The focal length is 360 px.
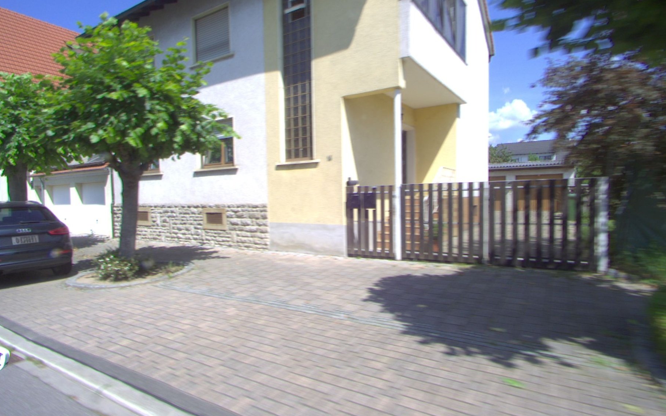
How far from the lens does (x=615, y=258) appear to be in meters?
7.16

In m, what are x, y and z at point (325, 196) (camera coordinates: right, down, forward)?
(-0.18, -0.26, 8.64)

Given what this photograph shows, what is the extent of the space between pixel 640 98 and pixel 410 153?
6.65 m

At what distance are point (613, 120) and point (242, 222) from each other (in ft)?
27.5

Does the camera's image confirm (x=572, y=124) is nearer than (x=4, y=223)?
Yes

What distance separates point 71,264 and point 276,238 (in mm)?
4547

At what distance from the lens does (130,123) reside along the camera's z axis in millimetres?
6014

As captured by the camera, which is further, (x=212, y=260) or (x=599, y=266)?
(x=212, y=260)

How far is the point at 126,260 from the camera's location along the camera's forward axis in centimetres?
716

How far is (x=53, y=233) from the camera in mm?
7111

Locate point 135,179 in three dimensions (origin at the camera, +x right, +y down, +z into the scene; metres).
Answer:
(-4.04, -0.55, 7.36)

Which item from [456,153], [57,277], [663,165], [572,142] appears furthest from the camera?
[456,153]

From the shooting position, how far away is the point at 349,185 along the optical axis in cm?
846

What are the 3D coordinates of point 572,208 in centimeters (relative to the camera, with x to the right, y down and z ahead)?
(405, 1, 615)

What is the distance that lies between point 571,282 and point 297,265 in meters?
4.86

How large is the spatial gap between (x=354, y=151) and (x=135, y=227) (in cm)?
505

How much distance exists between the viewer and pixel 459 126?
1142cm

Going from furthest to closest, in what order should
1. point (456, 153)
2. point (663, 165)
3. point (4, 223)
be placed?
point (456, 153)
point (4, 223)
point (663, 165)

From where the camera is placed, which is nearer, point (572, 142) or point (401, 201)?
point (572, 142)

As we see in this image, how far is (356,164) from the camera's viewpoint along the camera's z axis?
8796 millimetres

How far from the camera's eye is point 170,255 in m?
9.45

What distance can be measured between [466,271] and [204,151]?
5.56 m

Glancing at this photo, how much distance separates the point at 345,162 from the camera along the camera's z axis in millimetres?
8347
